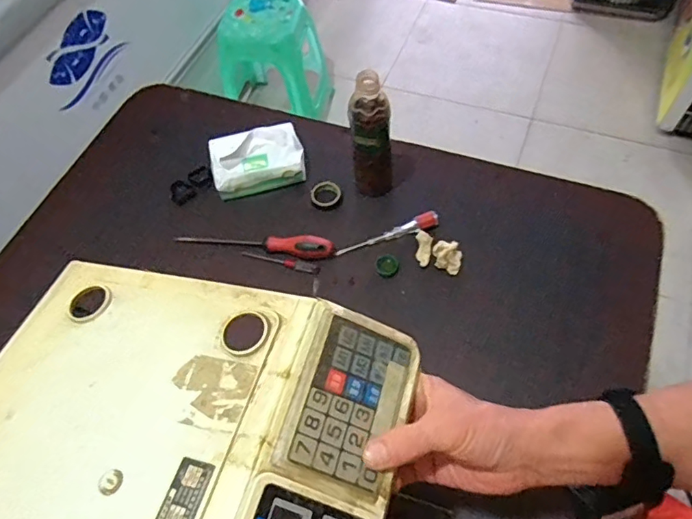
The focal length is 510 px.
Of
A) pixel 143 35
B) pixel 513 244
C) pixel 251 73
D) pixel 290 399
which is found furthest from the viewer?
pixel 251 73

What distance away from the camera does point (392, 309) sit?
70.9 cm

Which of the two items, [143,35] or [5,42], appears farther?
[143,35]

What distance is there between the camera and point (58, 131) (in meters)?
1.590

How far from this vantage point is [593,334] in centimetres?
67.7

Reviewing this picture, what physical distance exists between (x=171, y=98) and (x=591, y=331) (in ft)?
2.695

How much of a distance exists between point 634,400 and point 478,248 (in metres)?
0.396

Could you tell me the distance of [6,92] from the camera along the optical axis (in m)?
1.481

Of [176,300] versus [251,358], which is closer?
[251,358]

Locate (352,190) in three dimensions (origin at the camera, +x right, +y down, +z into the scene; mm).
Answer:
(11, -112, 815)

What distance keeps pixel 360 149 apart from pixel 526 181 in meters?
0.281

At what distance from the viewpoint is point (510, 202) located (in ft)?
2.577

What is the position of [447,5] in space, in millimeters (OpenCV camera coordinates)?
(430, -1074, 2136)

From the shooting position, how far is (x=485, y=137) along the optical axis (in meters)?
1.933

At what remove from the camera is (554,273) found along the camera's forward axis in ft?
2.388

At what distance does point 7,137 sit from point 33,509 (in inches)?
59.60

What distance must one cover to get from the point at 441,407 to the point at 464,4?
2.208 metres

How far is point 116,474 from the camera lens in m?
0.337

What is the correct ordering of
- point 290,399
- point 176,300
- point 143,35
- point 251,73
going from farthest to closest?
1. point 251,73
2. point 143,35
3. point 176,300
4. point 290,399

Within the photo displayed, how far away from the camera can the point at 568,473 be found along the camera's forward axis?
35.7 centimetres

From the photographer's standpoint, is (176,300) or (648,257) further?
(648,257)

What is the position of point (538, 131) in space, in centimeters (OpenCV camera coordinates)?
(70.2, -46.8, 183.2)

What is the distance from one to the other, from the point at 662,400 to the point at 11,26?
176.0 cm
